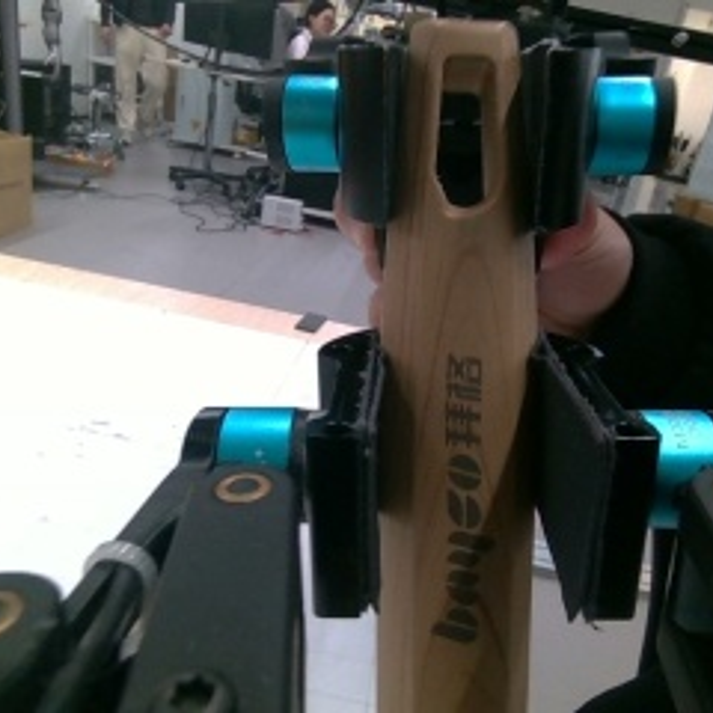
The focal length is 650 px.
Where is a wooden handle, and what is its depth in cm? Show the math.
Pixel: (458, 271)
Edge pixels: (390, 366), (526, 367)
Span in the image = sqrt((526 - 390)**2 + (367 - 366)**2) = 136 px
Real span ~ 1.8 cm
Distance from the camera = focal length * real span / span in the image = 650 * 1.8 / 136 = 8.6 cm
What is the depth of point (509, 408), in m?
0.083
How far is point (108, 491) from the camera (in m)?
0.334
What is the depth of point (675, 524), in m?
0.074
